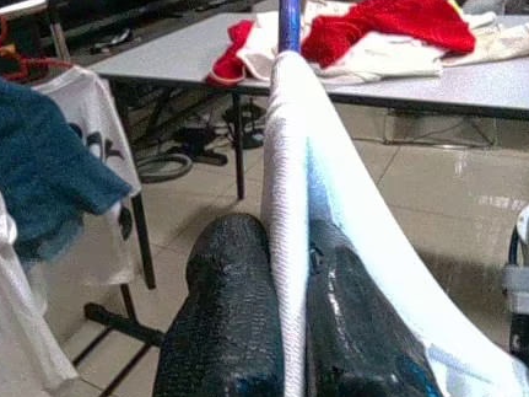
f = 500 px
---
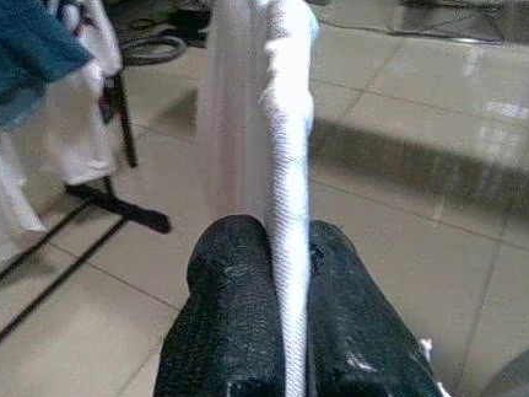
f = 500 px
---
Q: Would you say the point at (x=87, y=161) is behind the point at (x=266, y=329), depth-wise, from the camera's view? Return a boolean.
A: True
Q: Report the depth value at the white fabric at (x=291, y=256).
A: 74 mm
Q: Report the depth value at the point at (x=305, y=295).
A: 71 mm
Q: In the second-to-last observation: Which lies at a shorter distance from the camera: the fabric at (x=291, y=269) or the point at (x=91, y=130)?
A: The fabric at (x=291, y=269)
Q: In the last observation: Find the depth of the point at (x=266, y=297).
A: 66 mm
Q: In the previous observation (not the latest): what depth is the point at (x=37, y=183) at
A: 861 mm
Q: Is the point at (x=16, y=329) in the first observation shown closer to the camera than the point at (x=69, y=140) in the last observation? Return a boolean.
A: True
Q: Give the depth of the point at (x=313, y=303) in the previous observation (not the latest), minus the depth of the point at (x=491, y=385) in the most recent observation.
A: -494 mm
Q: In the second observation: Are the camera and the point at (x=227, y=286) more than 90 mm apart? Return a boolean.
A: False
